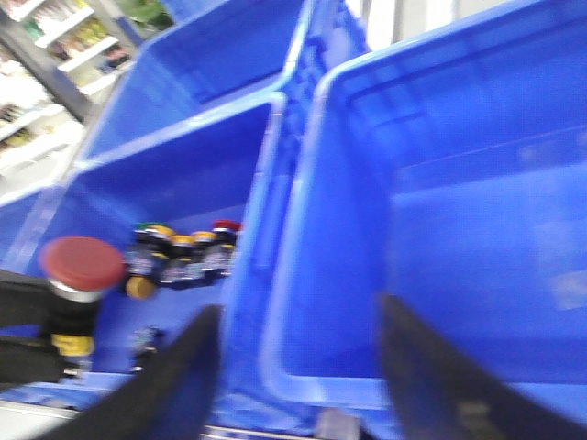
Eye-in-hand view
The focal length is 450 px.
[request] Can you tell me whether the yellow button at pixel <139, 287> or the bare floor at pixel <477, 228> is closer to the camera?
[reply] the bare floor
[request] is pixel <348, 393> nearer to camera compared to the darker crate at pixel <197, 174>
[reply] yes
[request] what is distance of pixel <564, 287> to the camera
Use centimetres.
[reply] 36.5 centimeters
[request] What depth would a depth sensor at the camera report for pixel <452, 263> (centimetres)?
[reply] 43.3 centimeters
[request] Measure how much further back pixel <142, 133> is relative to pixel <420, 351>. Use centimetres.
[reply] 70.7 centimeters
